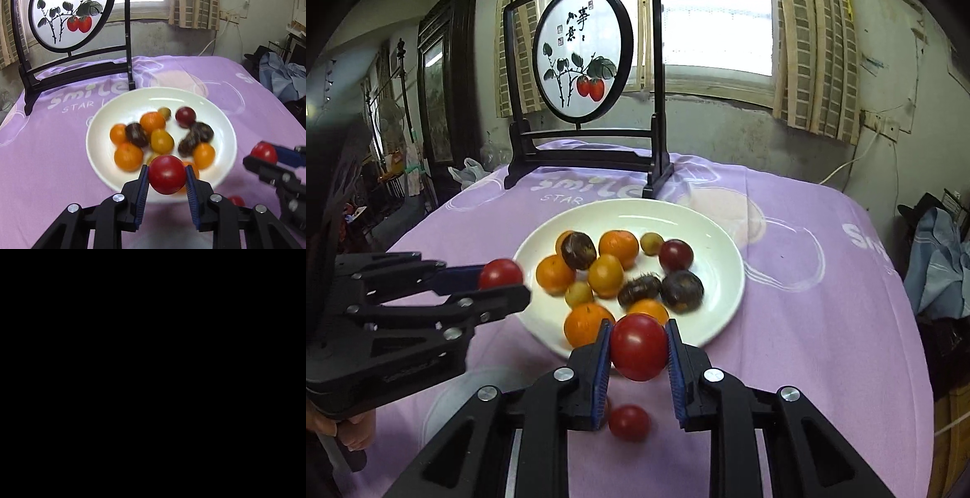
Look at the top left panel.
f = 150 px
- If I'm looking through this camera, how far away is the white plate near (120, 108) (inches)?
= 12.0
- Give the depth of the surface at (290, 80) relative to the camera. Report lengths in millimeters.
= 662
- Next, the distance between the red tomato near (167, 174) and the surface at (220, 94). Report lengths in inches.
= 13.2
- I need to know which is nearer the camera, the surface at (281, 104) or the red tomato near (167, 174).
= red tomato near (167, 174)
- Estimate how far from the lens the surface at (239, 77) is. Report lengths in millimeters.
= 435
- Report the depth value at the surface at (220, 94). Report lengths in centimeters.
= 36.6
